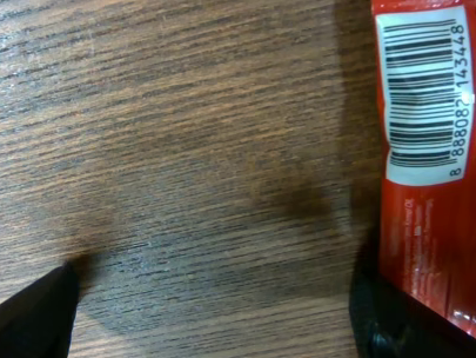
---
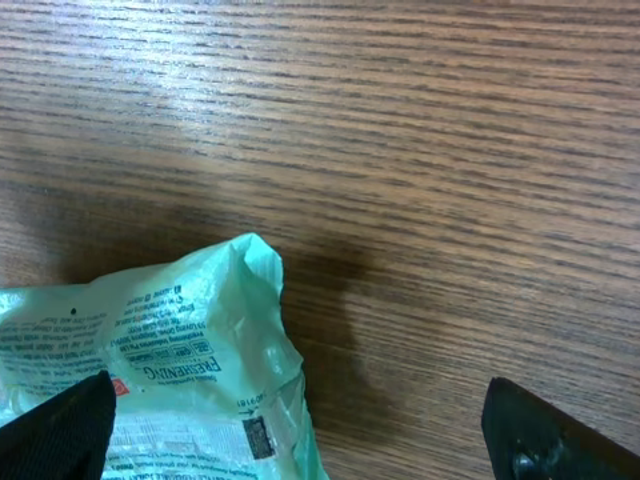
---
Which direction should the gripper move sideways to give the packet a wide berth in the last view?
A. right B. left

A

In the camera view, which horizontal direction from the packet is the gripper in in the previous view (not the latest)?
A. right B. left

B

